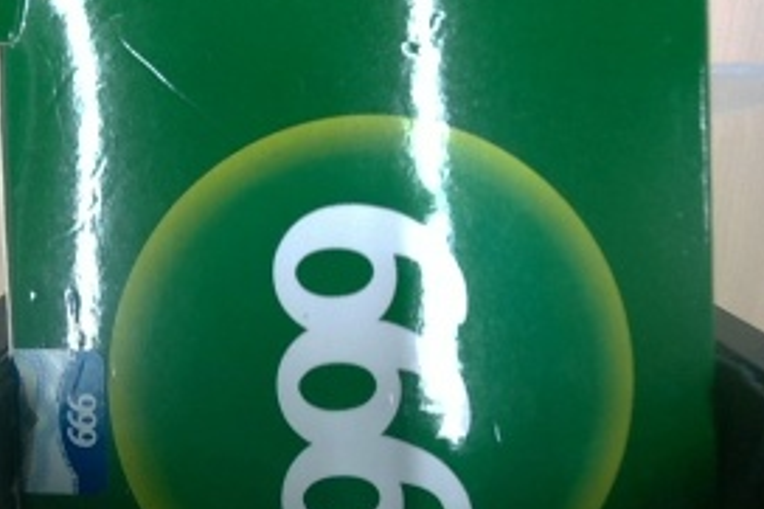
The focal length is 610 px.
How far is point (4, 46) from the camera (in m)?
0.072
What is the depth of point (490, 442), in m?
0.073
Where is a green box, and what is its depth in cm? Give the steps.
Position in the image: (355, 181)
Edges: (12, 316), (709, 316)
Apparent size = 709 - 12 = 697 px
Real size ≈ 8.5 cm
Distance = focal length · real size / apparent size = 610 · 8.5 / 697 = 7.4 cm
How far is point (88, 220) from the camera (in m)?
0.073
